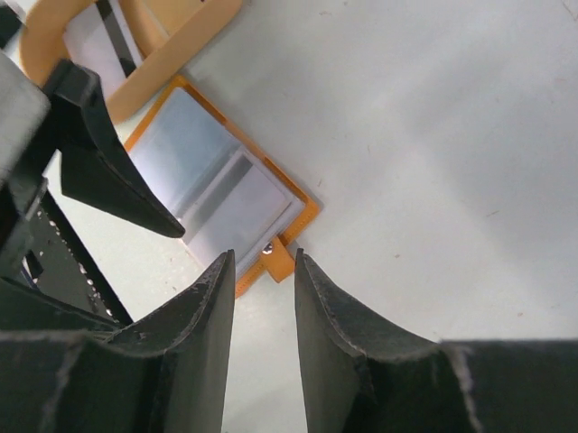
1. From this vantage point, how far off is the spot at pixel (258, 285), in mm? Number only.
309
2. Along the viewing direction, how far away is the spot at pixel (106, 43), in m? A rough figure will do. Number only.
0.31
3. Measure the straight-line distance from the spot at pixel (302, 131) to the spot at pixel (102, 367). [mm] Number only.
265
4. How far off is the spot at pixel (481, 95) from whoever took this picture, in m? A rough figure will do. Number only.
0.26
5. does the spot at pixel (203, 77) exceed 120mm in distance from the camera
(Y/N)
Y
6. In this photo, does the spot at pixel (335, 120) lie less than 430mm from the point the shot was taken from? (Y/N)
Y
